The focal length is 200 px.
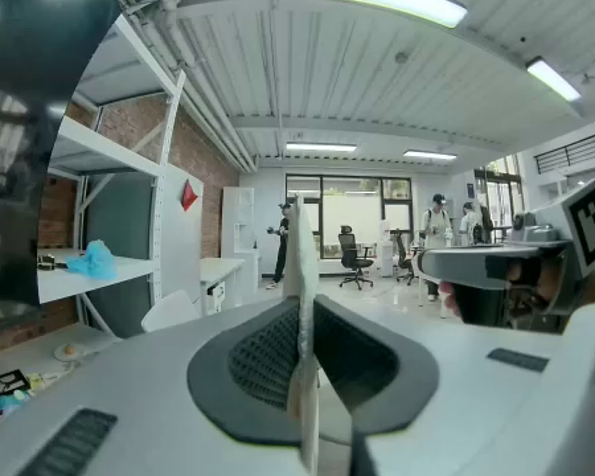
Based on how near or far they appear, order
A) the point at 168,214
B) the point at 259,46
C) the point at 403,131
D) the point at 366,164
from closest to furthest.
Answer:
the point at 168,214
the point at 259,46
the point at 403,131
the point at 366,164

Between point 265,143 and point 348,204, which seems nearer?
point 265,143

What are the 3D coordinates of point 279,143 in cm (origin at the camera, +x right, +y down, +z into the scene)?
(-38.2, -192.4, 375.5)

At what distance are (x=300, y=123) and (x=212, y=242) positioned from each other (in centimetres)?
235.3

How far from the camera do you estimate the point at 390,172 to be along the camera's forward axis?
4.980 meters

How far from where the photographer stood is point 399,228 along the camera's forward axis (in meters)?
5.120

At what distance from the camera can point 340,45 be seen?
1.329m

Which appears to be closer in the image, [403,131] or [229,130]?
[229,130]

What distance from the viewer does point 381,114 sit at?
2511 mm

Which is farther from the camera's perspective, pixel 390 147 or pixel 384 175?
pixel 384 175

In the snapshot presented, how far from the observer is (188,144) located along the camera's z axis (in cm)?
208.2

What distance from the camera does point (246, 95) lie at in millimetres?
2168

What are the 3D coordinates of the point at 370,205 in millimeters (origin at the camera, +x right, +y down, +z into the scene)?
(1973, -840, 5074)

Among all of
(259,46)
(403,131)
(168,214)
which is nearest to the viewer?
(168,214)

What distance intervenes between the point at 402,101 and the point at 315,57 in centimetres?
142.0

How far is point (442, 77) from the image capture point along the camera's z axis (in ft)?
4.954

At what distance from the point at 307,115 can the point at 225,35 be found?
1.712 meters

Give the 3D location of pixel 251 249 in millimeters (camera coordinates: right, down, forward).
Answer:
(-947, 244, 4128)

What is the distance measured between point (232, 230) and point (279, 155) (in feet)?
7.375

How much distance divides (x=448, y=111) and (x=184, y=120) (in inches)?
146.28

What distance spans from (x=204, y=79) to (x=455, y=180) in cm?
671.5

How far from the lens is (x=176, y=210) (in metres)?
1.032

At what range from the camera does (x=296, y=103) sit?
2367 mm
